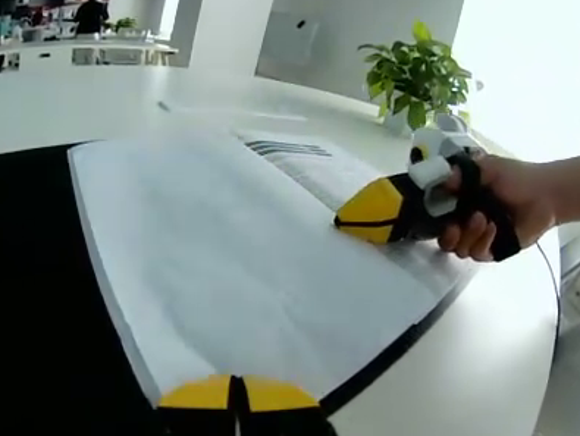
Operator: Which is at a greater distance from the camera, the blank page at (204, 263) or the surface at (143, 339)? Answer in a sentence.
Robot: The blank page at (204, 263) is further.
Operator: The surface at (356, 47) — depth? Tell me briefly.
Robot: Somewhere near 107.5 inches.
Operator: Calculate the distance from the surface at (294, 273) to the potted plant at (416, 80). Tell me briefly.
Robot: approx 32.1 inches
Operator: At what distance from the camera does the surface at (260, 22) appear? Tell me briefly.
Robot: 103.5 inches.
